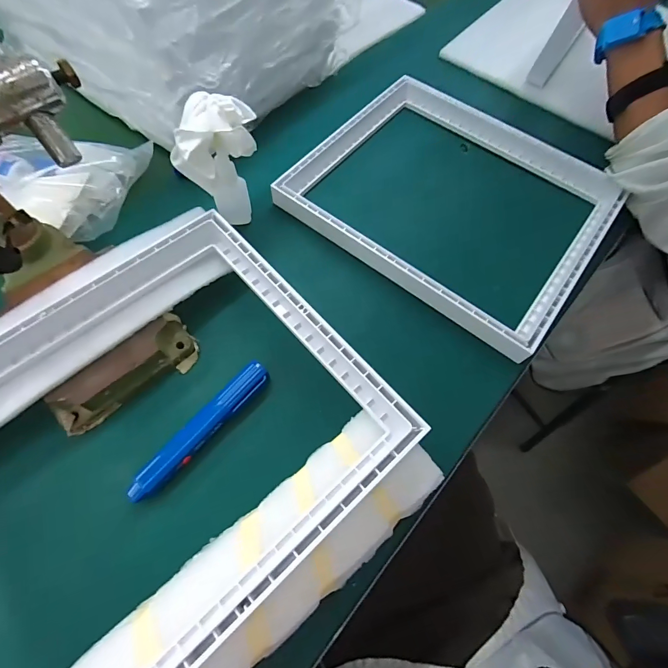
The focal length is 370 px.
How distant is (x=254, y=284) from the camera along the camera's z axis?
33.8 centimetres

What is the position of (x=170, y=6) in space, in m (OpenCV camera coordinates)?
(-0.136, -0.272, 0.309)

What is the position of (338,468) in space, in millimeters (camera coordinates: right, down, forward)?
(3, 100, 276)

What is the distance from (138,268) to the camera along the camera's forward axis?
1.087ft

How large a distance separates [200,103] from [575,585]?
1.148 metres

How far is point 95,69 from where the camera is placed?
400 mm

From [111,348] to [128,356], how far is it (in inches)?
0.70

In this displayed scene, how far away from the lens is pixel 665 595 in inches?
28.77

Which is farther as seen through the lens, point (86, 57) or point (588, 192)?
point (588, 192)

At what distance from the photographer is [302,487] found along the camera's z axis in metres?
0.272

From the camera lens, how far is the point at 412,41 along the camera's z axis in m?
0.561

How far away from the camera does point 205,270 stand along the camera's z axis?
354 mm

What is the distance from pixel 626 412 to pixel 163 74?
3.301 feet

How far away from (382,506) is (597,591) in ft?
2.894

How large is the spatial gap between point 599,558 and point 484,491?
21.94 inches

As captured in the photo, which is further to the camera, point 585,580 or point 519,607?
point 585,580

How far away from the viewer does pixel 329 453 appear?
0.934 ft

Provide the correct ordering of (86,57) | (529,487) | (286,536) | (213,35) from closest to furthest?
(286,536)
(213,35)
(86,57)
(529,487)

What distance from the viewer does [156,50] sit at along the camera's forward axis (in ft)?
1.101

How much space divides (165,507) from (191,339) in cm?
14.6

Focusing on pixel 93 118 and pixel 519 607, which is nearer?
pixel 519 607

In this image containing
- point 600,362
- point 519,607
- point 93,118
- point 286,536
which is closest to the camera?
point 286,536

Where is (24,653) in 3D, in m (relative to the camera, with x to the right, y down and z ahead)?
(-0.214, 0.220, 0.256)
